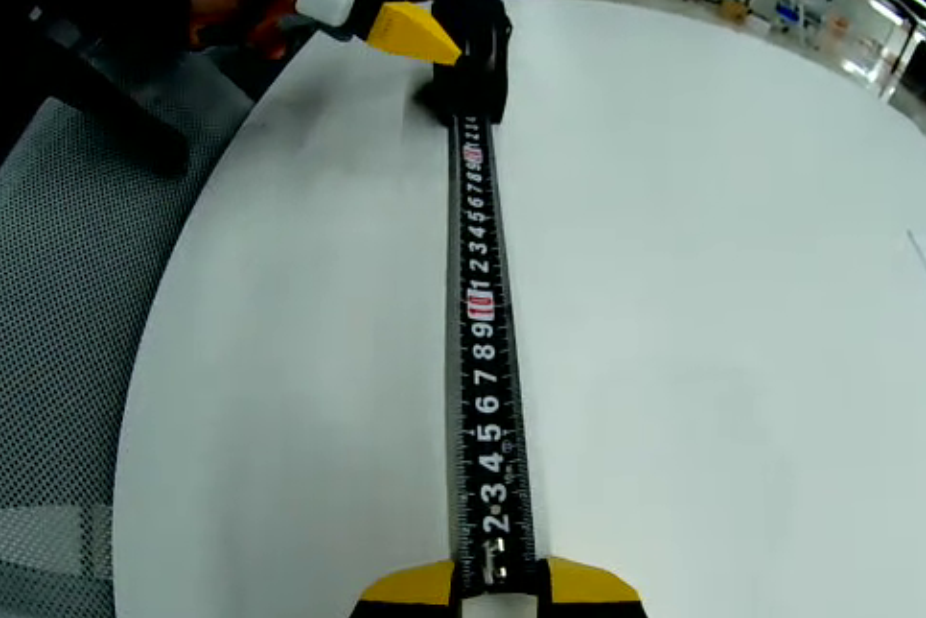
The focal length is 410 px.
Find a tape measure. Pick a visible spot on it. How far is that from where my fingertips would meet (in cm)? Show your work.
Where the fingertips would meet: pixel (513, 545), depth ≈ 12.5 cm
Tape measure: pixel (489, 490), depth ≈ 11.6 cm
Forward = object depth - fingertip depth = 11.6 - 12.5 = -0.9 cm
Right of the fingertips ≈ -0.8 cm
Down from the fingertips ≈ -2.3 cm
Total distance = sqrt(forward^2 + right^2 + down^2) = sqrt((-0.9)^2 + (-0.8)^2 + (-2.3)^2) = 2.6 cm
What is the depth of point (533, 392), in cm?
15.3
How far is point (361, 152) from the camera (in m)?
0.21
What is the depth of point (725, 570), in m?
0.12
